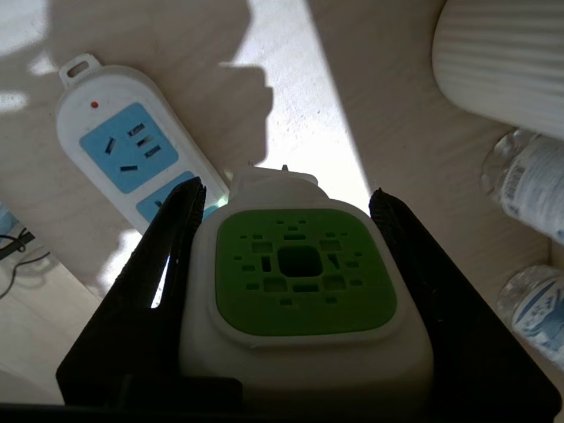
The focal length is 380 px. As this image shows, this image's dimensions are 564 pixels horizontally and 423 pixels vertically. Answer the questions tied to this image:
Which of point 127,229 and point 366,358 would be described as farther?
point 127,229

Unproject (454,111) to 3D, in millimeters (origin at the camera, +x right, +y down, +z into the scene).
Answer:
(122, -71, 279)

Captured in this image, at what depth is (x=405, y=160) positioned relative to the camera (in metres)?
0.28

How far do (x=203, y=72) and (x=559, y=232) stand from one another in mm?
250

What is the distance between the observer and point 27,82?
17.7 cm

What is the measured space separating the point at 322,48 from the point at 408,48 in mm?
59

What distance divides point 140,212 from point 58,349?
4.310 feet

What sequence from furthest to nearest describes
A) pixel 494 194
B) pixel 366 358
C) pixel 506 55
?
pixel 494 194
pixel 506 55
pixel 366 358

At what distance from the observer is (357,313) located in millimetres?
80

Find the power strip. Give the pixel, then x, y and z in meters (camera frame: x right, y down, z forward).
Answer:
[127, 146], at (-0.077, -0.032, 0.184)

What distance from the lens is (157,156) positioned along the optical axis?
0.19m

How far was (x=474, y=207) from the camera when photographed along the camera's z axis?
1.081 feet

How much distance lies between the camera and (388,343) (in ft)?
0.25

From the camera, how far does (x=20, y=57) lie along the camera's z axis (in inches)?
6.71

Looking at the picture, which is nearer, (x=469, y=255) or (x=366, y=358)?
(x=366, y=358)

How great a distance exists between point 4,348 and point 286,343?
58.03 inches

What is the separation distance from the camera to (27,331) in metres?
1.16

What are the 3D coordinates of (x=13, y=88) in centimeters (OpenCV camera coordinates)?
(-13.1, -6.0, 17.6)

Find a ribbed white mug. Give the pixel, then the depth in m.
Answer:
(525,64), 0.185 m
